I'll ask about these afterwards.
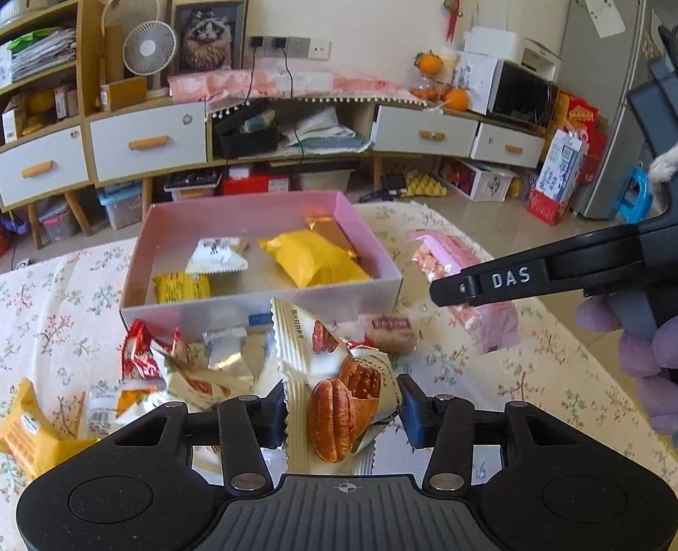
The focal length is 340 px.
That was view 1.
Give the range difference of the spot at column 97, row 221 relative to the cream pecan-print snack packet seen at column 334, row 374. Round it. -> Approximately 85 centimetres.
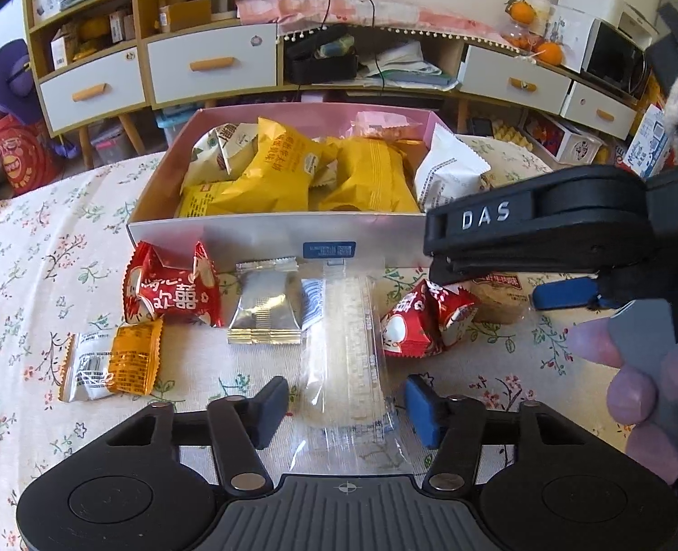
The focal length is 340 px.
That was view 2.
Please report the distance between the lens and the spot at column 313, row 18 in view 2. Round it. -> Somewhere near 72 centimetres.
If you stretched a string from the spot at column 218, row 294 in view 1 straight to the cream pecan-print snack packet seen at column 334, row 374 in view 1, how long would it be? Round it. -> About 25 centimetres apart.
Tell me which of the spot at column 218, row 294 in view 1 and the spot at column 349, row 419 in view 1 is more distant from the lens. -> The spot at column 218, row 294 in view 1 is farther.
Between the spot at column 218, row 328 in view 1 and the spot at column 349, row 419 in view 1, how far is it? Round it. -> Approximately 20 centimetres.
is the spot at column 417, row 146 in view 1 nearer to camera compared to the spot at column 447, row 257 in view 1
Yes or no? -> No
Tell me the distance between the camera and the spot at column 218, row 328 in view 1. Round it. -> About 27 centimetres.
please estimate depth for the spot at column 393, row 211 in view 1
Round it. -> The depth is 52 centimetres.
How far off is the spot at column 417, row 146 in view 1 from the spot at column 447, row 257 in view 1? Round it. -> Around 109 centimetres.
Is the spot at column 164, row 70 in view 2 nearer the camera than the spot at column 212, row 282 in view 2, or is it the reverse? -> Closer: the spot at column 212, row 282 in view 2
